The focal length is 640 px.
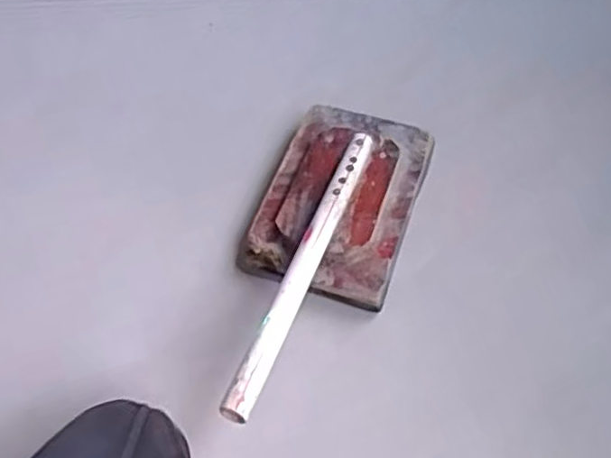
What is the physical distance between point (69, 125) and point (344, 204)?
514 millimetres

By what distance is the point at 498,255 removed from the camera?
70.9 centimetres

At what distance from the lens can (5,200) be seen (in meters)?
0.98

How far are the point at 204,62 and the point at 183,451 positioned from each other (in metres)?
0.57

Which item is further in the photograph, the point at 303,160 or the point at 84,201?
the point at 84,201

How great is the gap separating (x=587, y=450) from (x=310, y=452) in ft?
0.86

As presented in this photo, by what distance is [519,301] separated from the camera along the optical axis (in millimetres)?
683

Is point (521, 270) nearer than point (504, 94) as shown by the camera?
Yes

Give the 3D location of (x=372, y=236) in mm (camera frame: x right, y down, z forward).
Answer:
(72, 7, 683)

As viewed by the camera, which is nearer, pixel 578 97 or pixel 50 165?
pixel 578 97

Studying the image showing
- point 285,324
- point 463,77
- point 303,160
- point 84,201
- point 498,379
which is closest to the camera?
point 285,324

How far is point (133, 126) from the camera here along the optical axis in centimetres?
95.9

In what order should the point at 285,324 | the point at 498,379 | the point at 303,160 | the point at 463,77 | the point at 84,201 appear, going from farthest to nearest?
the point at 84,201 → the point at 463,77 → the point at 303,160 → the point at 498,379 → the point at 285,324

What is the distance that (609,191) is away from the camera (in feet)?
2.31

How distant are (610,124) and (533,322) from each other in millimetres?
269

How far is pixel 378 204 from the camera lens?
0.70 metres

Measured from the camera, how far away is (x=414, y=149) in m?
0.73

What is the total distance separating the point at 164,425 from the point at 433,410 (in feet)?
0.85

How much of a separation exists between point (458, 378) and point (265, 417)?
0.652 feet

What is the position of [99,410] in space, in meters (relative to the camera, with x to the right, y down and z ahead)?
(-0.170, 0.150, 0.588)

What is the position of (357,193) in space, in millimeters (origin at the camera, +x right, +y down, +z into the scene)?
(58, -40, 692)

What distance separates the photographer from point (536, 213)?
72.3cm

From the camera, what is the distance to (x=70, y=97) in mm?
988
